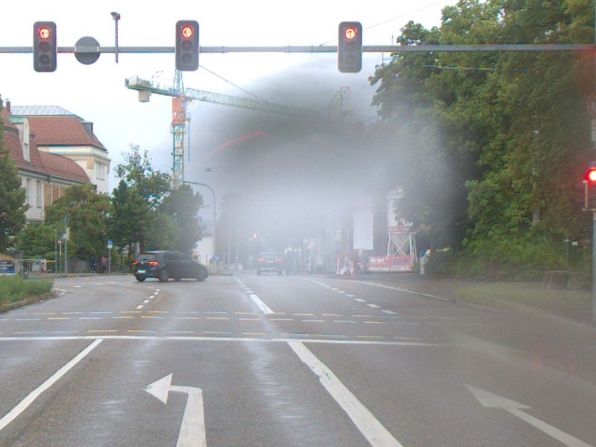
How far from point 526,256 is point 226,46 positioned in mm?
29412

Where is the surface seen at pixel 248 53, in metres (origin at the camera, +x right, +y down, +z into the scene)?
(-1.10, -3.56, 23.31)

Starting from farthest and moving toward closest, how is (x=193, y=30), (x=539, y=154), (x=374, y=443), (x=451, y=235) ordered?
(x=451, y=235) → (x=539, y=154) → (x=193, y=30) → (x=374, y=443)

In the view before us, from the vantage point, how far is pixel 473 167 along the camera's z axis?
5561 cm

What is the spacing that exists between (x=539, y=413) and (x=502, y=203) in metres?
42.1

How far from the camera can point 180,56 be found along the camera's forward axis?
22798 mm

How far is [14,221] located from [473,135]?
3479 cm

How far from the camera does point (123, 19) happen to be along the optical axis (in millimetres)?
23039

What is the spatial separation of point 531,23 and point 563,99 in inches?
122

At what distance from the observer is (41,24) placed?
22.6 meters

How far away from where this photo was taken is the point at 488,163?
55603 millimetres

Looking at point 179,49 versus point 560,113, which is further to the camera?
point 560,113

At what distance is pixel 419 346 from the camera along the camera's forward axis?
17458 mm

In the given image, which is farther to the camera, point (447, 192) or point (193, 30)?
point (447, 192)

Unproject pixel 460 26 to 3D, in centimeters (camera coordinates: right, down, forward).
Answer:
(842, -979, 5650)

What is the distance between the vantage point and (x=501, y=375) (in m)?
13.6

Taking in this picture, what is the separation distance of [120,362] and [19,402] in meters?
3.85

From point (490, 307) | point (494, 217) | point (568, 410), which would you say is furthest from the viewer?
point (494, 217)

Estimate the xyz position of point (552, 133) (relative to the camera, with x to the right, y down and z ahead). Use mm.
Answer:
(7738, -2625, 33353)

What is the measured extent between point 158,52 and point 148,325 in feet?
19.9

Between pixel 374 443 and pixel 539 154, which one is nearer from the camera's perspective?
pixel 374 443

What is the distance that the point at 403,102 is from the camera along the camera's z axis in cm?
6171

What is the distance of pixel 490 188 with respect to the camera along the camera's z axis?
51.1 meters
